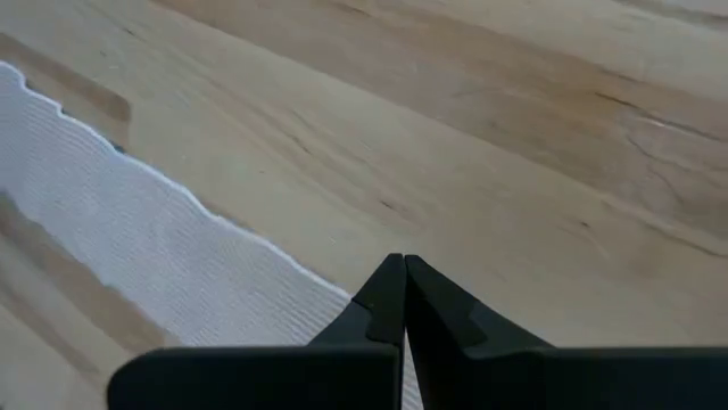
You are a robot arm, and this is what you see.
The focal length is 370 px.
Determine whether the spot at x=337, y=152 is positioned farther from the camera than the spot at x=180, y=204. Answer: No.
From the camera, how far is the spot at x=678, y=343, in centimeters? Answer: Looks like 10.0 centimetres.
How far does the camera sit from the spot at x=332, y=206, in centimeters? Answer: Around 13.4 centimetres.
